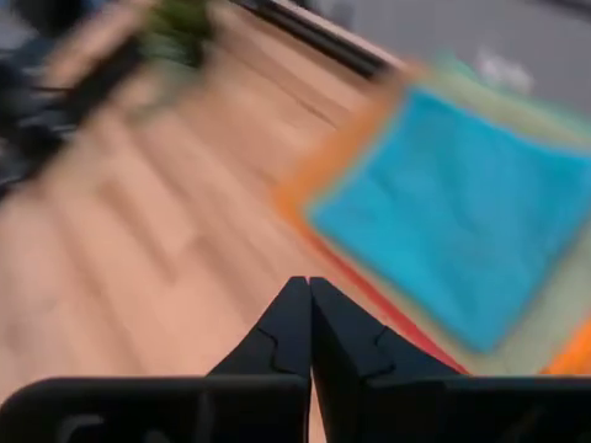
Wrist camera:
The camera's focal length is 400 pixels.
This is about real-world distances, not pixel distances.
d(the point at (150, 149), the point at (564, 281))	46.9 centimeters
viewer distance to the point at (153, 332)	41.3 centimeters
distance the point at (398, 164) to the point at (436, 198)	4.1 centimeters
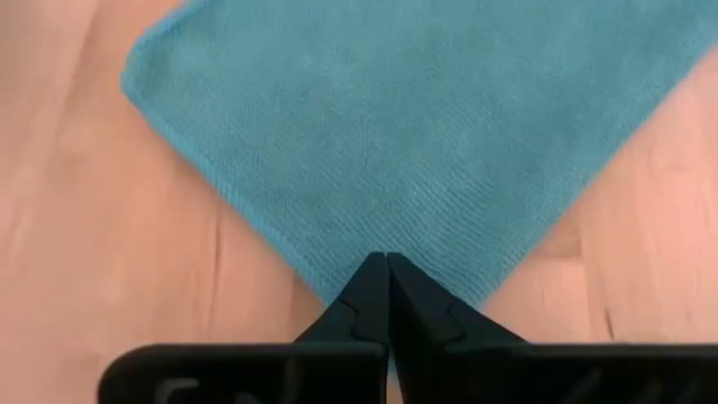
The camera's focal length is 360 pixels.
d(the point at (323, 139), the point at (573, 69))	9.5 centimeters
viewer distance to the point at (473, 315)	6.8 centimeters
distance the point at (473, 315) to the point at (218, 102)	11.3 centimeters
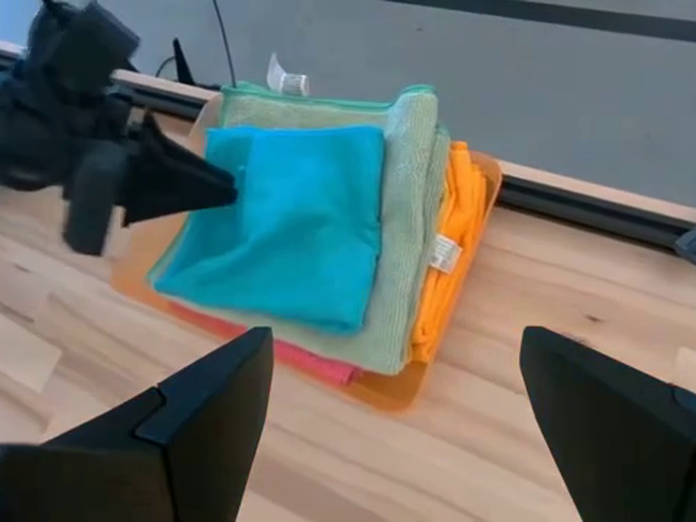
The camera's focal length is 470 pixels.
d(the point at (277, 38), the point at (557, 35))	87.2 centimeters
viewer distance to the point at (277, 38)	156.5 centimeters
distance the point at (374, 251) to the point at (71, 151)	19.5 centimeters
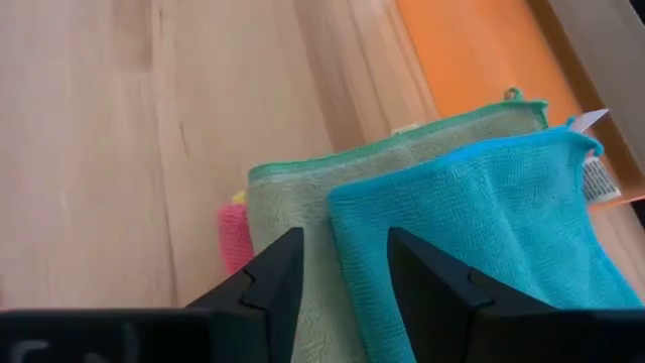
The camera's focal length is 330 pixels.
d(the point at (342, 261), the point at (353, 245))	0.9 centimeters
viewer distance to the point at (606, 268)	15.4 centimeters
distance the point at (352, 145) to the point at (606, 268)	16.1 centimeters
